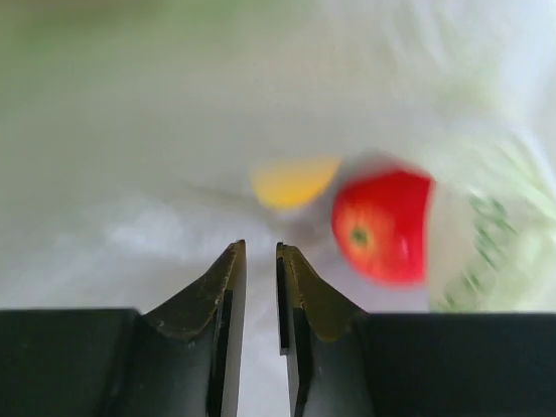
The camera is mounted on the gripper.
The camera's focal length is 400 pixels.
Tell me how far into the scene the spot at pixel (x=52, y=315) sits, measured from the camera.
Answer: Estimated at 1.3 inches.
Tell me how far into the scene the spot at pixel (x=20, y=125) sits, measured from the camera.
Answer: Estimated at 6.7 inches.
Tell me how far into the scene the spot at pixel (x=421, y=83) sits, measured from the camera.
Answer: Estimated at 9.9 inches.
